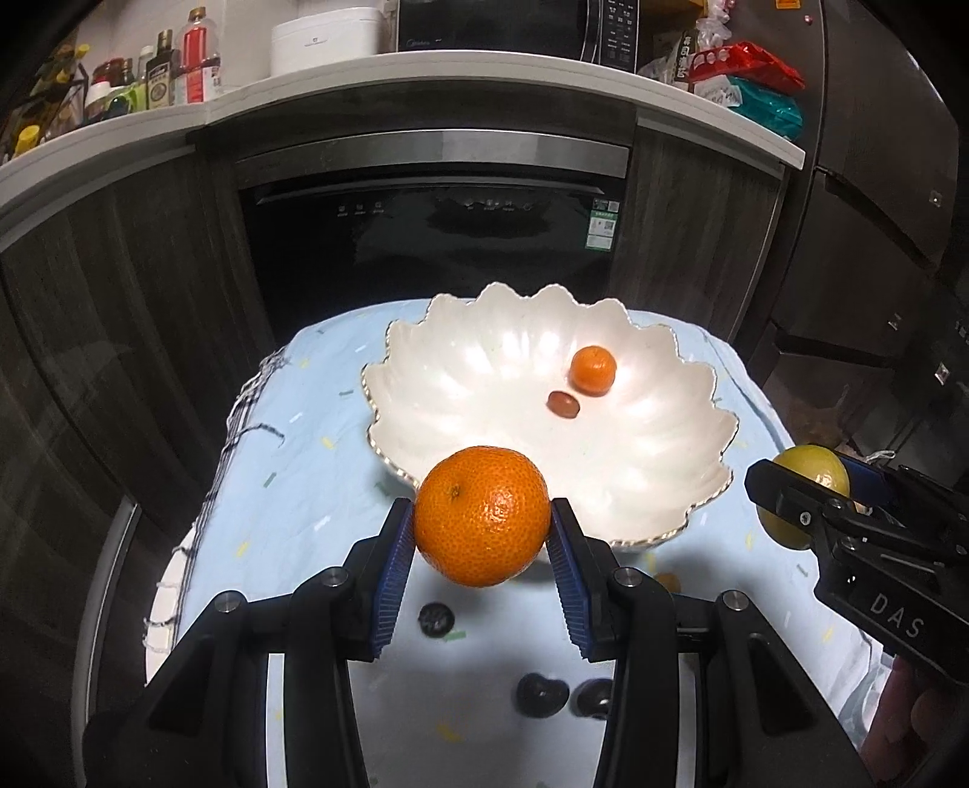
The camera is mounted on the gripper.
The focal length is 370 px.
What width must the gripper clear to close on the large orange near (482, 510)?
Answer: 4.1 centimetres.
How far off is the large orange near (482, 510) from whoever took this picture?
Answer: 10.0 centimetres.
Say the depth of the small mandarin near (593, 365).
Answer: 32.1 centimetres.
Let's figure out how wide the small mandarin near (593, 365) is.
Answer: 4.2 centimetres.
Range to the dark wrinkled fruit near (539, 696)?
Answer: 14.9 centimetres.
